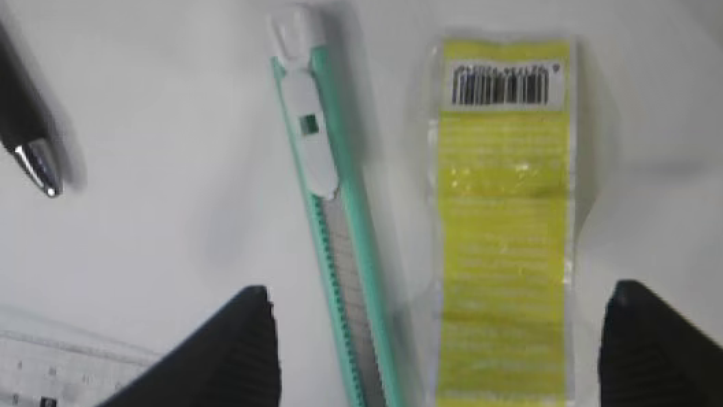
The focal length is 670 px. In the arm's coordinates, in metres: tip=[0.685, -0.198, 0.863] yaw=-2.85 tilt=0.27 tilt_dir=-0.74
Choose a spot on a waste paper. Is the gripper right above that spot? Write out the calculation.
Waste paper: at (503, 272)
Spot straight below the gripper: (460, 217)
Gap right in the image ≈ 0.012 m
Gap up in the image ≈ -0.016 m
Image right, in the arm's axes = (cos(yaw), sin(yaw)) = (cos(-2.85), sin(-2.85)) = (-0.958, -0.287)
Image up, in the arm's axes = (-sin(yaw), cos(yaw)) = (0.287, -0.958)
Move = gap right × image right + gap up × image up = 0.012 × (-0.958, -0.287) + (-0.016) × (0.287, -0.958) = (-0.016, 0.012) m
Target = tip + move = (0.685, -0.198) + (-0.016, 0.012) = (0.669, -0.186) m
Length of the move = √((-0.016)² + 0.012²) = 0.02000 m
Lined up (within 0.02 m)? 0.02000 ≥ 0.02, so no
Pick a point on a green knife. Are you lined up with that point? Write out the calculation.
Green knife: at (336, 236)
Spot straight below the gripper: (460, 217)
Gap right in the image ≈ -0.035 m
Gap up in the image ≈ -0.007 m
Image right, in the arm's axes = (cos(yaw), sin(yaw)) = (cos(-2.85), sin(-2.85)) = (-0.958, -0.287)
Image up, in the arm's axes = (-sin(yaw), cos(yaw)) = (0.287, -0.958)
Move = gap right × image right + gap up × image up = -0.035 × (-0.958, -0.287) + (-0.007) × (0.287, -0.958) = (0.032, 0.017) m
Target = tip + move = (0.685, -0.198) + (0.032, 0.017) = (0.717, -0.181) m
Length of the move = √(0.032² + 0.017²) = 0.036 m
Lined up (within 0.02 m)? 0.036 ≥ 0.02, so no
